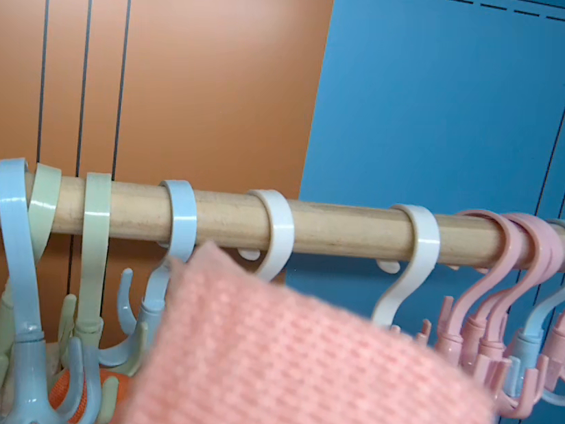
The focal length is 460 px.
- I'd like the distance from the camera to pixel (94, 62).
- 38.6 cm from the camera.
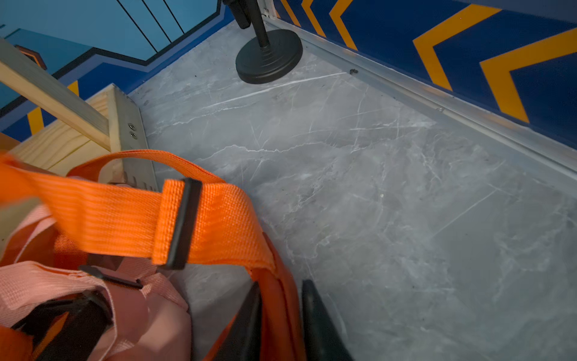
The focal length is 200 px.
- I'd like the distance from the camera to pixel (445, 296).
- 14.4 cm from the camera.
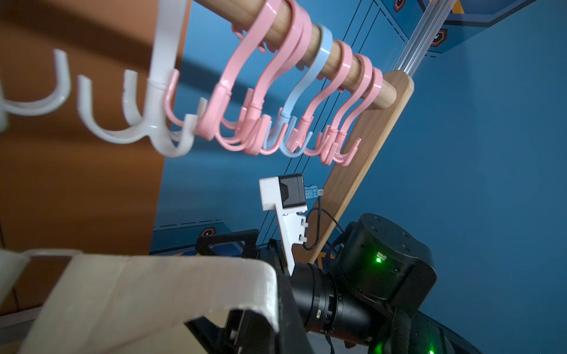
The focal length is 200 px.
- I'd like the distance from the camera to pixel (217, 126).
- 14.3 cm from the camera.
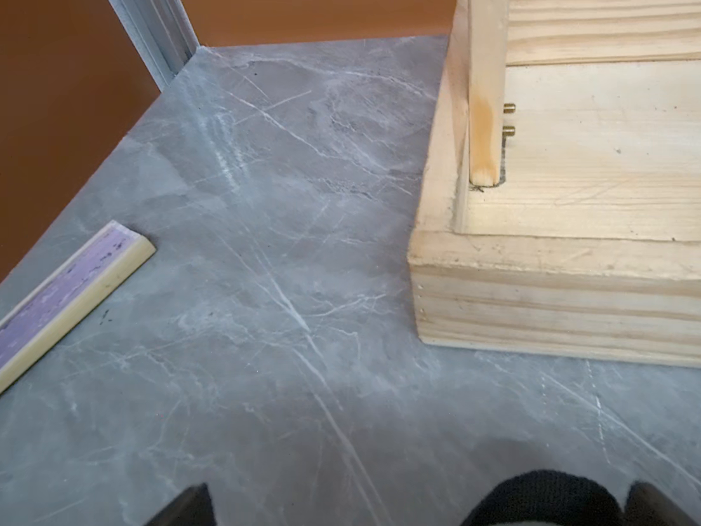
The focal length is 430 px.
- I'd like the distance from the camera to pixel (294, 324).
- 20.9 cm from the camera.
